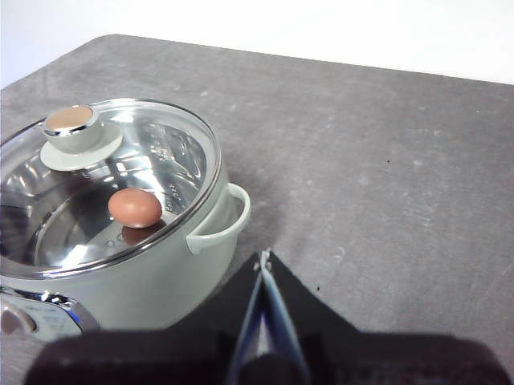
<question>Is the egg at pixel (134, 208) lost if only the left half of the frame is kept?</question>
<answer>No.</answer>
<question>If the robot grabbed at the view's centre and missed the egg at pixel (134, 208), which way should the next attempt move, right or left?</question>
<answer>Left.</answer>
